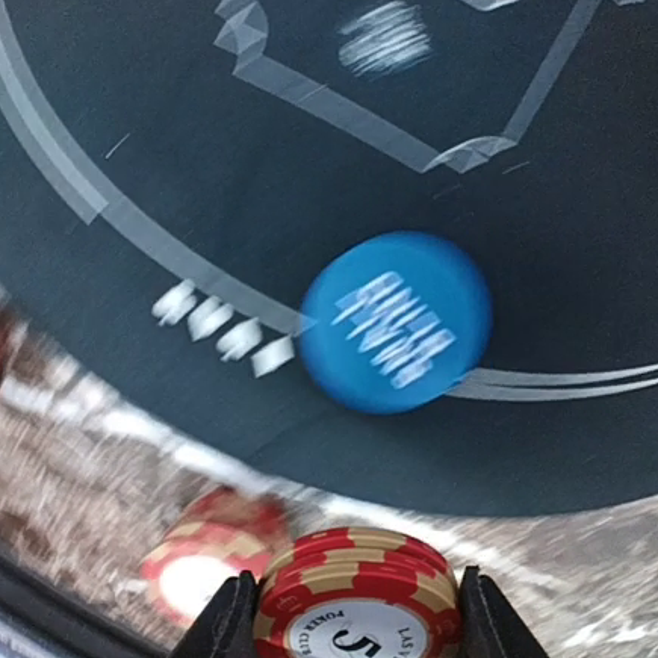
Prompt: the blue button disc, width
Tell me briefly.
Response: Approximately 55 mm.

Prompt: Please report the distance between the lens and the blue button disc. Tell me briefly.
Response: 140 mm or so.

